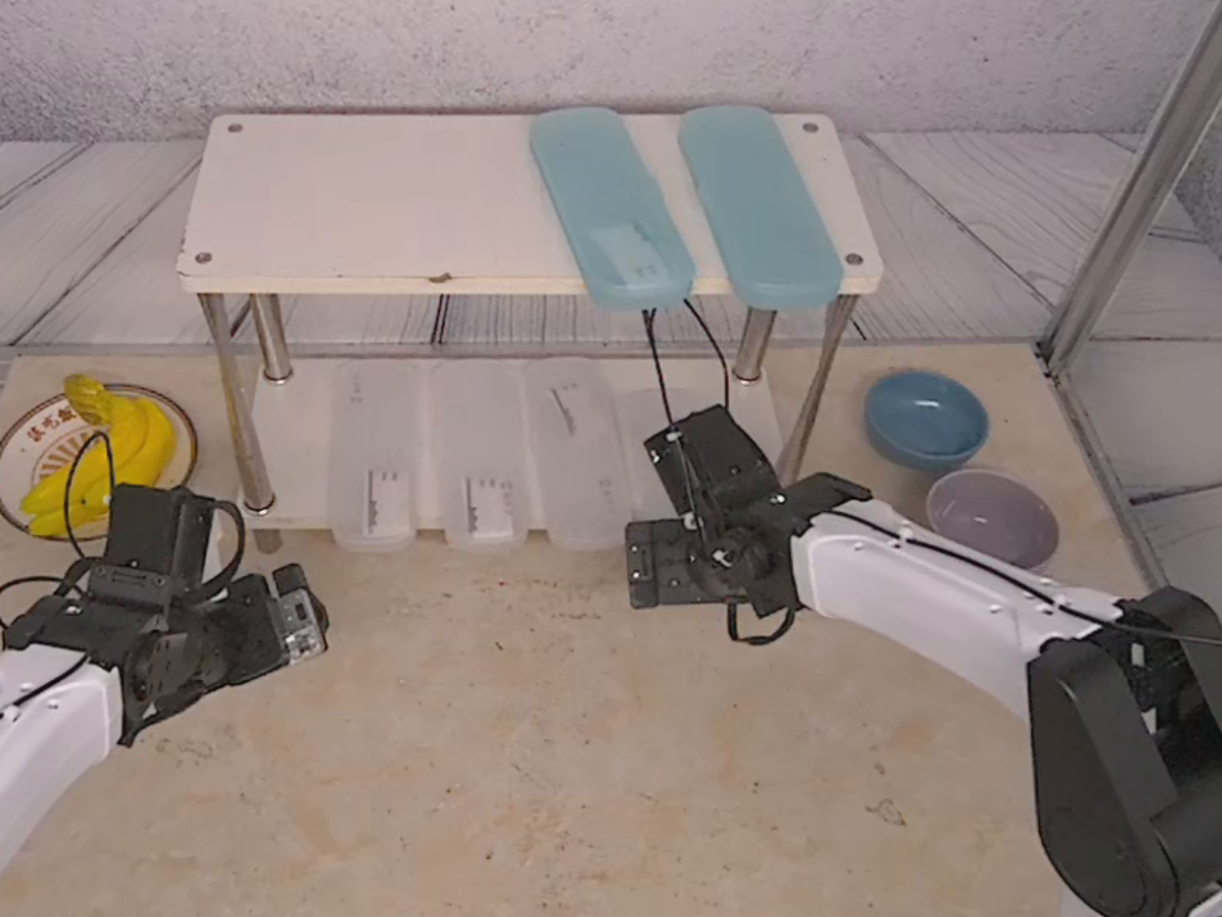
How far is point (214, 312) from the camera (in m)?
0.842
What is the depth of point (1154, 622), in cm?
51.9
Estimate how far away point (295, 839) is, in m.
0.899
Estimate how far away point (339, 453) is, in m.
1.064
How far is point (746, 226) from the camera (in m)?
0.821
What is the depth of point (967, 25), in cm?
99.8
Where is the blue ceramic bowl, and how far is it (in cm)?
(923, 417), 114.8 cm
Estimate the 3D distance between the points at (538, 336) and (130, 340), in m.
0.450
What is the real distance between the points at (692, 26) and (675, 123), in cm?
14.6
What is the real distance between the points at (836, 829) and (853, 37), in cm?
66.5
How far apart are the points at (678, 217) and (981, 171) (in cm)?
43.8
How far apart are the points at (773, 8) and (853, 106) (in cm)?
13.3
